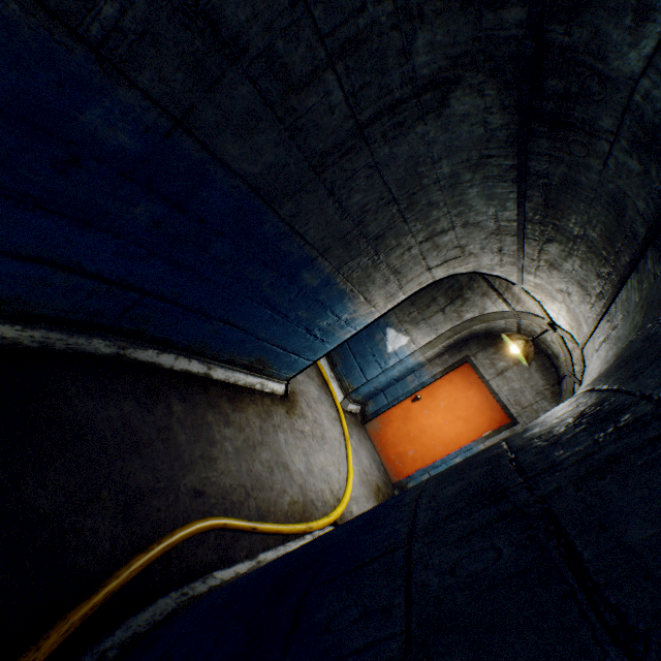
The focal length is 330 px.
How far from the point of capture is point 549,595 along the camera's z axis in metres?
0.53

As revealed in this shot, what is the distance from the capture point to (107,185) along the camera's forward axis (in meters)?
1.47

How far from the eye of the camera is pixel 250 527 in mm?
2451

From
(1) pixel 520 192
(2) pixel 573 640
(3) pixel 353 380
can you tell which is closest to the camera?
(2) pixel 573 640

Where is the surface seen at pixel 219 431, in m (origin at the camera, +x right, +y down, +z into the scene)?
(-0.96, 0.87, 2.87)

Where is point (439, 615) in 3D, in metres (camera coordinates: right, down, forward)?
(0.20, 0.53, 0.61)

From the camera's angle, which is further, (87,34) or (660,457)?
(87,34)

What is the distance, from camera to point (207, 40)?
3.96 feet

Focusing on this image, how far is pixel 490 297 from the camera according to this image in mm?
4707

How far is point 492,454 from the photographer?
3.63 feet

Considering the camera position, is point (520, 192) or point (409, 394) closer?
point (520, 192)

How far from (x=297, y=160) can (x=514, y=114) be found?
1.17 metres

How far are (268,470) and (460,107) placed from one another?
10.2ft

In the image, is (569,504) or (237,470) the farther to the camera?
(237,470)

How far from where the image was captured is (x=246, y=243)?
2170 mm

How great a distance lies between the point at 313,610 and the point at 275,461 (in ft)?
8.34

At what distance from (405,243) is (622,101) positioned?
1.62 meters

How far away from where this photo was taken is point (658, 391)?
77 cm

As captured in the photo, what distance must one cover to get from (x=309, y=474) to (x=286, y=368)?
119 centimetres

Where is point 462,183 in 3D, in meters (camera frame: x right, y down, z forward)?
(0.93, -1.04, 2.34)

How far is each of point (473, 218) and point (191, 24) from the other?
2255 millimetres

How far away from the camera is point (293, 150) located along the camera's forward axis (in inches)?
70.4

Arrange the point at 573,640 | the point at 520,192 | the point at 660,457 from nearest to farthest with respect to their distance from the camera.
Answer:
the point at 573,640
the point at 660,457
the point at 520,192
